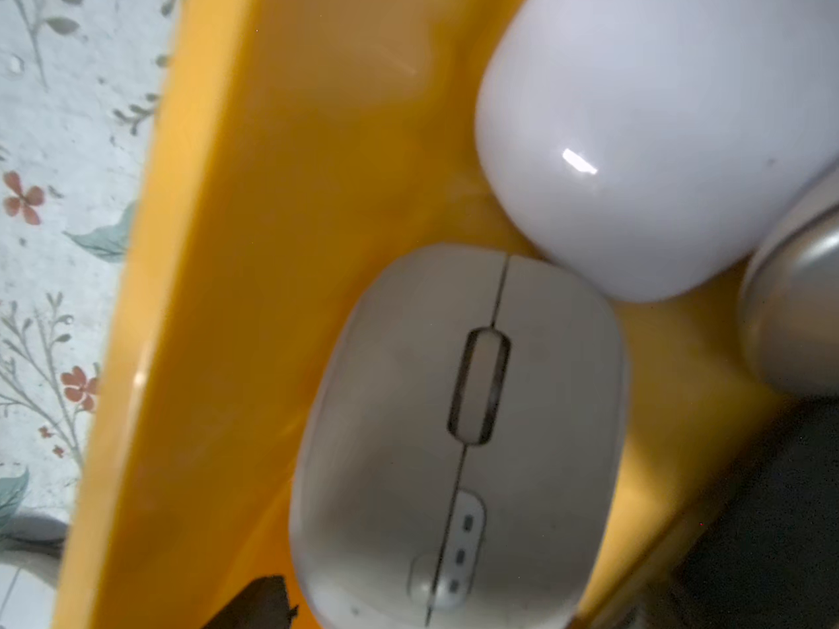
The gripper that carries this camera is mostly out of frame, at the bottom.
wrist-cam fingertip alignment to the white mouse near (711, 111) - Right by 36 millimetres and up by 88 millimetres
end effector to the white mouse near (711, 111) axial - 13 millimetres
